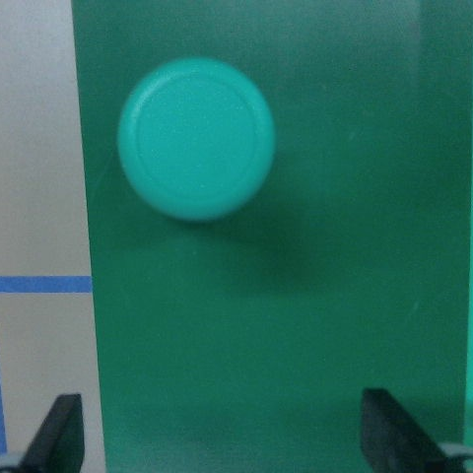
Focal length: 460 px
| delta to the green round-capped plastic button at pixel (195, 138) (gripper frame) | Left: 8 millimeters, up: 90 millimeters, back: 3 millimeters |
